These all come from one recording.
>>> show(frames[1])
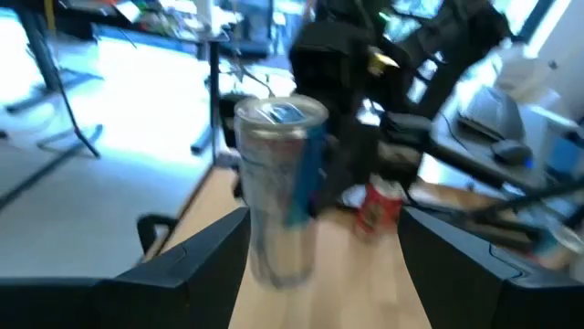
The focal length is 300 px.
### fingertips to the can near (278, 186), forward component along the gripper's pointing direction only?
58 mm.

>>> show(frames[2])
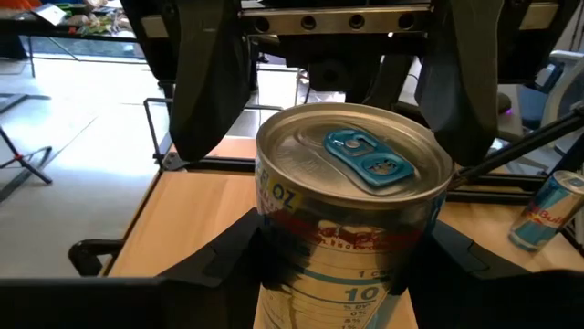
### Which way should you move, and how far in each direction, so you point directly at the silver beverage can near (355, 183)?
6 mm to the right / 25 mm up.

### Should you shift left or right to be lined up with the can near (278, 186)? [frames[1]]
Left.

